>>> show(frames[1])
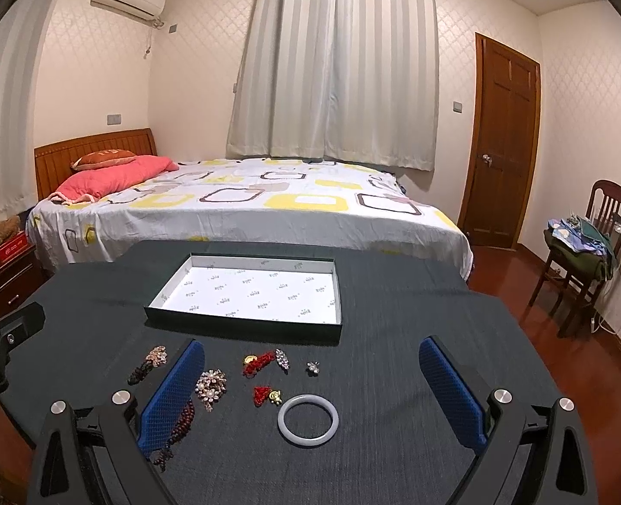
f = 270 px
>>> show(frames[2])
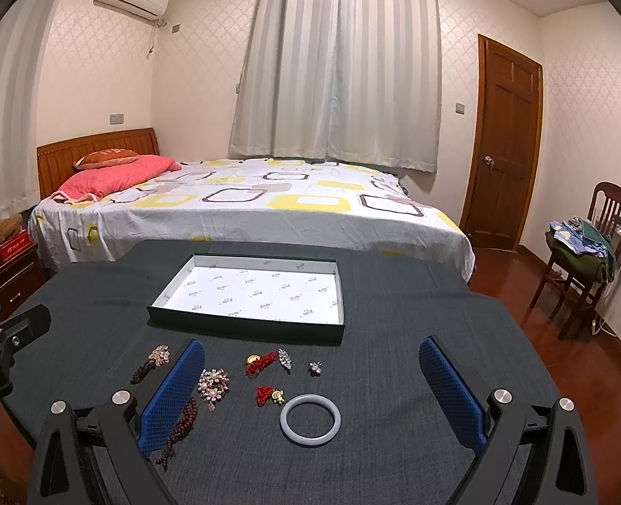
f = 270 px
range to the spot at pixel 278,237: 2.5 ft
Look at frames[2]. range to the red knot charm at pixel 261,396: 0.9 ft
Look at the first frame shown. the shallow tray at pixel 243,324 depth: 1.2 ft
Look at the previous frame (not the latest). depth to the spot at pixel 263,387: 1.0 ft
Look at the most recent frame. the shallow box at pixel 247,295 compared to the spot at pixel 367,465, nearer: The spot at pixel 367,465
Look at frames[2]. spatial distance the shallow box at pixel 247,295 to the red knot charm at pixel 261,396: 0.7 ft
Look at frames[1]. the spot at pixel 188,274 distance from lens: 1.7 ft
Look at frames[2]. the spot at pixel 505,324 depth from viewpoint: 1.3 ft
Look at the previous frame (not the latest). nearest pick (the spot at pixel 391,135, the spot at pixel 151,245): The spot at pixel 151,245
